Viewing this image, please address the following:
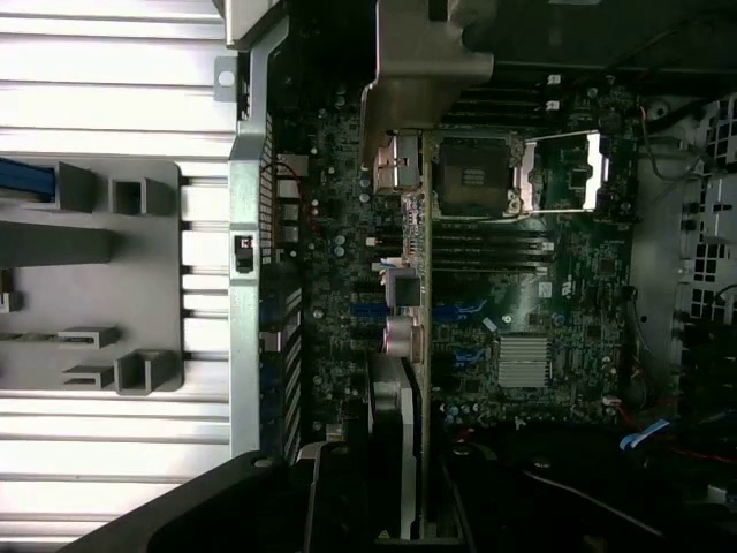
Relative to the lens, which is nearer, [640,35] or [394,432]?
[394,432]

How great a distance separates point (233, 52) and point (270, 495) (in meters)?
0.404

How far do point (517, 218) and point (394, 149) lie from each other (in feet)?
0.960

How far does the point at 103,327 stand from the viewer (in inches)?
15.93

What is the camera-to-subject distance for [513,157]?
0.383 metres

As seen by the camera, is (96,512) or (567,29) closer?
(567,29)

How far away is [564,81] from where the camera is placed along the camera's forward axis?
0.371m

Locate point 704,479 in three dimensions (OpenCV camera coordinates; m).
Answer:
(0.254, 0.149, 0.339)

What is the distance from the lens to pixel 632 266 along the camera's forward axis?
1.335ft

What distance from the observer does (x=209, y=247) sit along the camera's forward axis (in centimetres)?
41.0

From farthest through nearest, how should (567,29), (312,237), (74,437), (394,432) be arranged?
1. (74,437)
2. (312,237)
3. (567,29)
4. (394,432)

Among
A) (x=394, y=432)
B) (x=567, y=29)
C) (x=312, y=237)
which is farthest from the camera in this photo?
(x=312, y=237)

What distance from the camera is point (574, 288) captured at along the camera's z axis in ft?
1.299

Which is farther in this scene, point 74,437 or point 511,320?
point 74,437

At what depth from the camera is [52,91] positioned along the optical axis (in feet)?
1.307

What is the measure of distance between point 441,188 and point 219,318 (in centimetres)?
23.1

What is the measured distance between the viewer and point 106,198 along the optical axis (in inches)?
15.78

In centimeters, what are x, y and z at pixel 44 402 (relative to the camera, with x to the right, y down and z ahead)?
(-30.5, 11.4, 42.3)

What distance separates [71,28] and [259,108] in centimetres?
27.7

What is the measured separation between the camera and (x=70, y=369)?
1.313 feet

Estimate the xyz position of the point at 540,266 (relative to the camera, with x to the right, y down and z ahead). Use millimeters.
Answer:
(150, -13, 391)

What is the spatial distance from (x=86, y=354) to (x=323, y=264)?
0.234 meters

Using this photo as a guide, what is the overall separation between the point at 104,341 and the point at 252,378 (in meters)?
0.223
